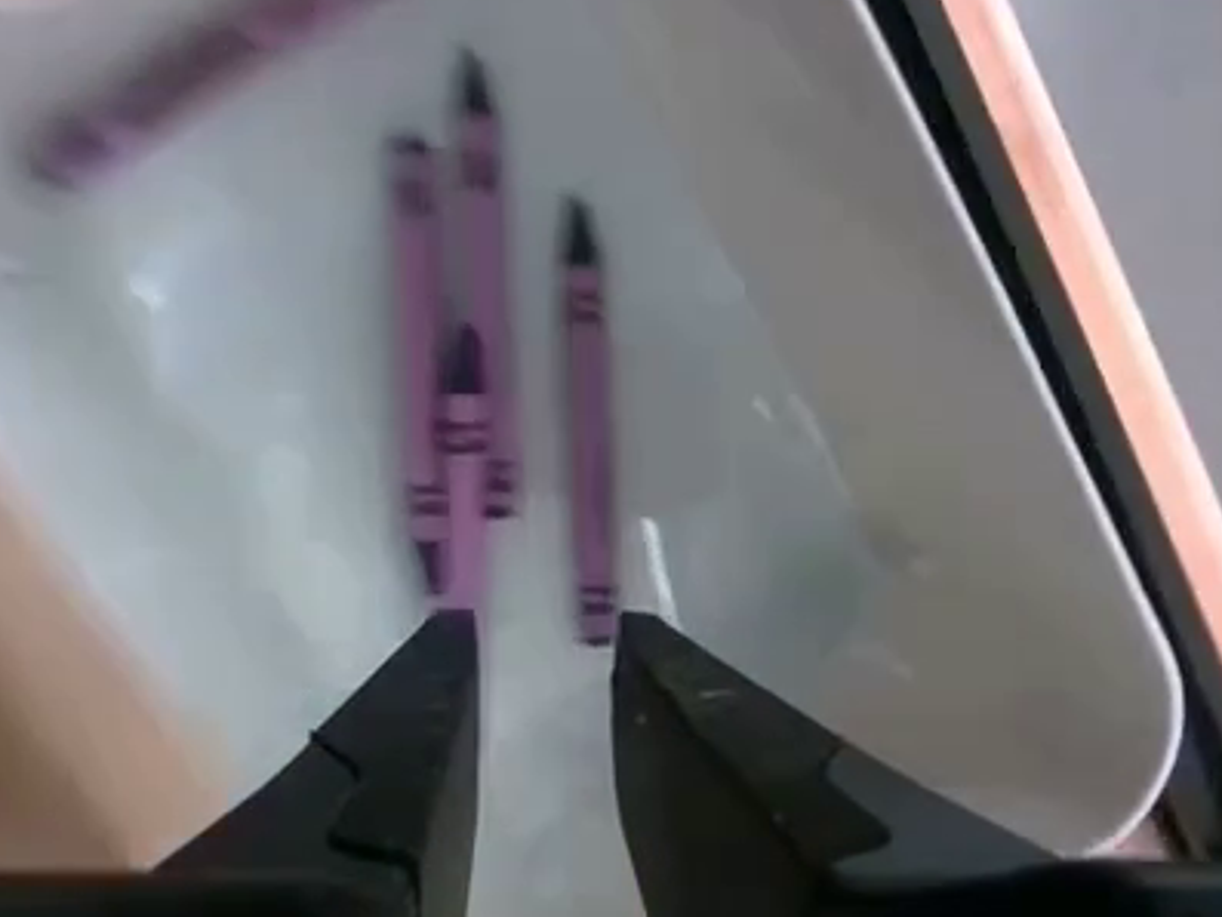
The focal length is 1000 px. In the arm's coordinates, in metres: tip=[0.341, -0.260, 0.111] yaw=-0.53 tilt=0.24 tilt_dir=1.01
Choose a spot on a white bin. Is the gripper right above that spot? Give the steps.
White bin: at (143, 324)
Spot straight below the gripper: (513, 525)
Offset right in the picture ~ -0.077 m
Offset up in the picture ~ 0.042 m
Picture right, in the arm's axes = (cos(yaw), sin(yaw)) = (cos(-0.53), sin(-0.53)) = (0.863, -0.506)
Picture up, in the arm's axes = (-sin(yaw), cos(yaw)) = (0.506, 0.863)
Move = offset right * picture right + offset up * picture up = -0.077 * (0.863, -0.506) + 0.042 * (0.506, 0.863) = (-0.045, 0.075) m
New position = tip + move = (0.341, -0.260) + (-0.045, 0.075) = (0.296, -0.185) m
Distance to move = sqrt((-0.045)**2 + 0.075**2) = 0.087 m
Lined up (within 0.02 m)? 0.087 >= 0.02, so no
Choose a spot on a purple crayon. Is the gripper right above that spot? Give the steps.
Purple crayon: at (586, 336)
Spot straight below the gripper: (513, 525)
Offset right in the picture ~ 0.015 m
Offset up in the picture ~ 0.040 m
Picture right, in the arm's axes = (cos(yaw), sin(yaw)) = (cos(-0.53), sin(-0.53)) = (0.863, -0.506)
Picture up, in the arm's axes = (-sin(yaw), cos(yaw)) = (0.506, 0.863)
Move = offset right * picture right + offset up * picture up = 0.015 * (0.863, -0.506) + 0.040 * (0.506, 0.863) = (0.033, 0.027) m
New position = tip + move = (0.341, -0.260) + (0.033, 0.027) = (0.374, -0.233) m
Distance to move = sqrt(0.033**2 + 0.027**2) = 0.043 m
Lined up (within 0.02 m)? 0.043 >= 0.02, so no
